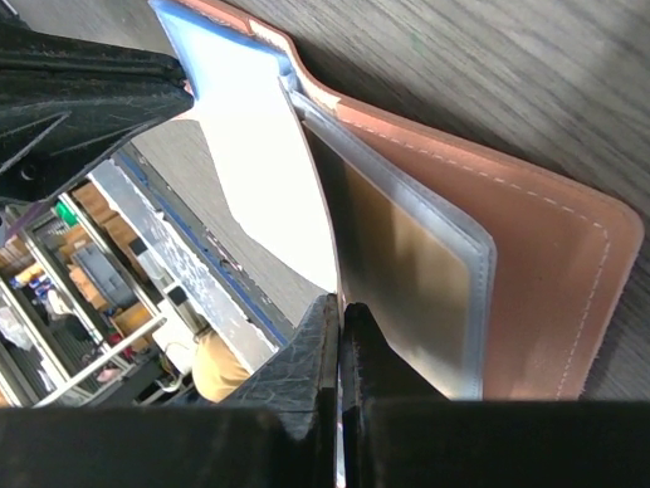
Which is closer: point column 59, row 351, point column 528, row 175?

point column 528, row 175

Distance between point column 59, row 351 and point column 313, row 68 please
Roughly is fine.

~429 cm

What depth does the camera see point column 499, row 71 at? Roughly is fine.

~8 cm

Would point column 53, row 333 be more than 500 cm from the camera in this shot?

no

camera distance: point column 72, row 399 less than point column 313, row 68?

no

